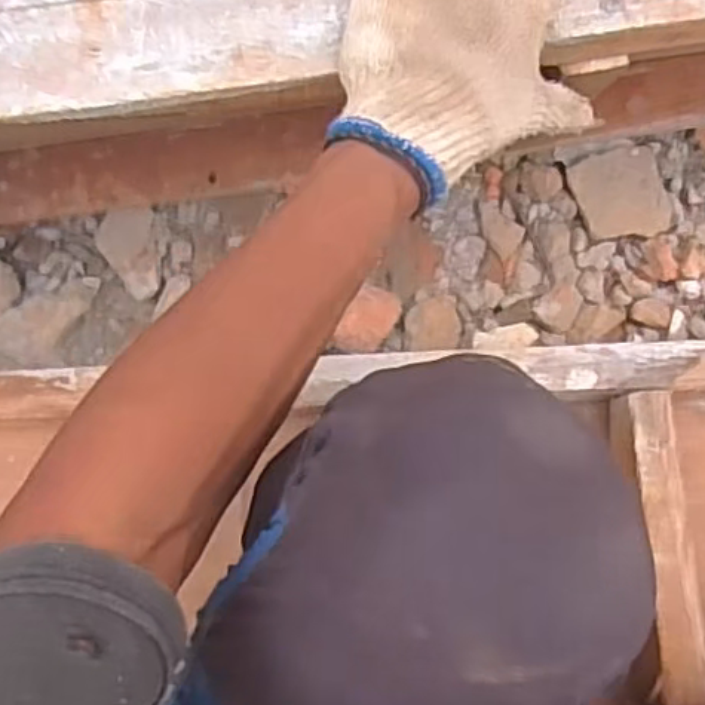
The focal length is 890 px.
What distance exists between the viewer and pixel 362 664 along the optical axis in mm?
252

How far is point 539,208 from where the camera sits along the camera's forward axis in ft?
2.597

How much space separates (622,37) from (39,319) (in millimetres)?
500

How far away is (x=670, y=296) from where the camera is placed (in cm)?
79.1

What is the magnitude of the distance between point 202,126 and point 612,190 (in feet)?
1.198

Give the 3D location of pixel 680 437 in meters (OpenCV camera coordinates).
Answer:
(0.271, 0.069, 0.738)

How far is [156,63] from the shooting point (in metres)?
0.429

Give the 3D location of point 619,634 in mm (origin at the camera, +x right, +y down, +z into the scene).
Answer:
(72, 76, 246)

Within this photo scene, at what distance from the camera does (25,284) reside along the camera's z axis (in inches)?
29.23

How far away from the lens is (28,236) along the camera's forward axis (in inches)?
29.55

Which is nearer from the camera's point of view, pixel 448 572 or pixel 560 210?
pixel 448 572

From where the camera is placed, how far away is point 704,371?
2.258 feet

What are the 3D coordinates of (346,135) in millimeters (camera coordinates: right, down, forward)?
(-3, -98, 397)

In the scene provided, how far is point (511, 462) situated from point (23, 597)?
0.469 feet

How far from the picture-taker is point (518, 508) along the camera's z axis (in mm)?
237

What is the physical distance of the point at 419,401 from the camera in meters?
0.279

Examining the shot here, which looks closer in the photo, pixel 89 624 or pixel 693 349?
pixel 89 624

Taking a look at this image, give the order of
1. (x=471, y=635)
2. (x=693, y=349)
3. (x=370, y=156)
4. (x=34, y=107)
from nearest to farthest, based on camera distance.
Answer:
(x=471, y=635) < (x=370, y=156) < (x=34, y=107) < (x=693, y=349)

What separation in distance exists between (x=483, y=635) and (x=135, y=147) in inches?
21.99

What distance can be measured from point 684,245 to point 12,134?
573mm

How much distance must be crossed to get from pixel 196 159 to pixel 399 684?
53.4 cm

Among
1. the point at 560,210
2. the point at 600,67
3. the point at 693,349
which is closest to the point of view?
the point at 600,67

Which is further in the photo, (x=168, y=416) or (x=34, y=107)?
(x=34, y=107)
